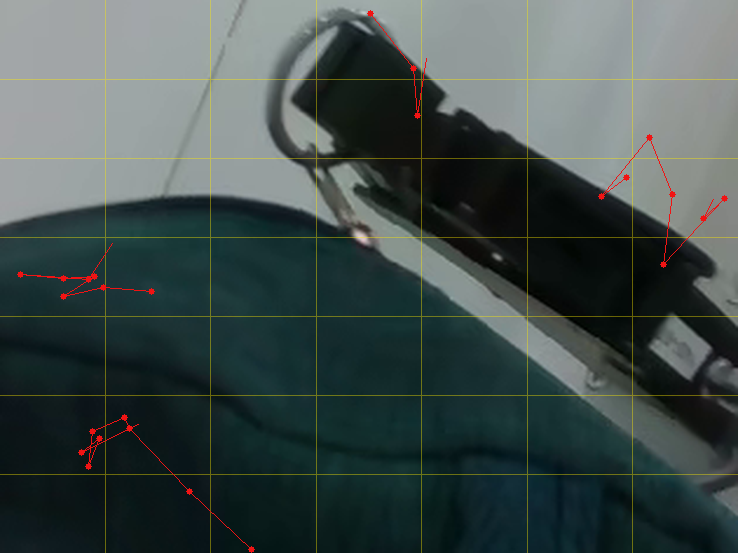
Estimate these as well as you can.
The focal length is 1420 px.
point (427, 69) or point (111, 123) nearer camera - Point (111, 123)
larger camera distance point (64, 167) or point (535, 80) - Point (535, 80)
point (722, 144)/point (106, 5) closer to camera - Point (106, 5)
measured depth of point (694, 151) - 162.6 centimetres
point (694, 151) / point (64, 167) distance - 109.2 centimetres
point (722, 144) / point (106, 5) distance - 120.4 centimetres
